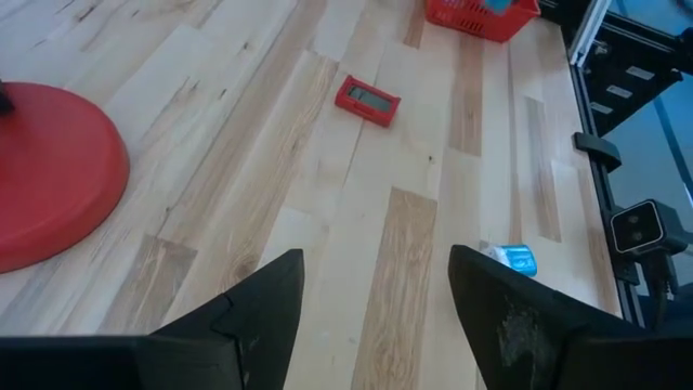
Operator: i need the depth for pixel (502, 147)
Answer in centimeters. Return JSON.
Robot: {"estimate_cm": 39.2}
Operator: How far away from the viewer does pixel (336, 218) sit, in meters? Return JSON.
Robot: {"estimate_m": 0.297}
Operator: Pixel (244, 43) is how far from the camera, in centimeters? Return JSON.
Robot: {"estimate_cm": 38.2}
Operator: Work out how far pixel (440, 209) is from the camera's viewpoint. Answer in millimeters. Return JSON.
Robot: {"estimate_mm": 326}
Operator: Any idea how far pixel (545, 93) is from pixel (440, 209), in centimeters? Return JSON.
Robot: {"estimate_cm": 27.5}
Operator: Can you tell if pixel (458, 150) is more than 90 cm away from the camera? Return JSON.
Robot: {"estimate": false}
